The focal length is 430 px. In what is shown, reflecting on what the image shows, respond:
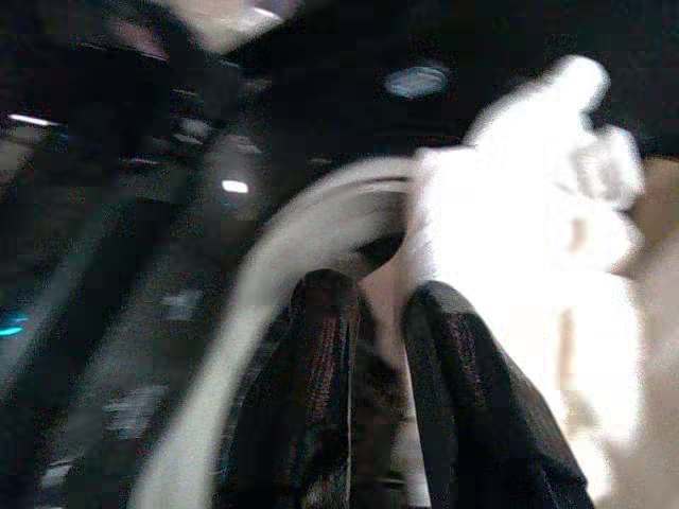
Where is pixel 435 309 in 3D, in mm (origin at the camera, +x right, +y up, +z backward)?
(18, -11, -83)

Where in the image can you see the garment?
[510, 245]

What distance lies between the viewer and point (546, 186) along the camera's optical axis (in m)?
0.18

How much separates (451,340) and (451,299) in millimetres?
13

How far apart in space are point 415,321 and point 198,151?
0.37 metres

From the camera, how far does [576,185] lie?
19.2cm

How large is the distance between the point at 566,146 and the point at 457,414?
6.68 inches

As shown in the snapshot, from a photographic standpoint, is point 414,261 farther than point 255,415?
Yes

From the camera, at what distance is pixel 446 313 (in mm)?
81

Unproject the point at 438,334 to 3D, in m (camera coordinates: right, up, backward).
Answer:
(0.017, -0.014, -0.077)

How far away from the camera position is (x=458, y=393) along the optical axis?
0.07 m

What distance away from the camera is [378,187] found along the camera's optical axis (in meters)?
0.37

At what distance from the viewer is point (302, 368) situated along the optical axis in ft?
0.22

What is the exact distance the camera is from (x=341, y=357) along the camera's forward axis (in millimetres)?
69

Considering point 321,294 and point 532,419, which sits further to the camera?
point 321,294

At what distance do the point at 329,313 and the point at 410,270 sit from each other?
3.9cm

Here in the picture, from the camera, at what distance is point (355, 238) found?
1.311ft
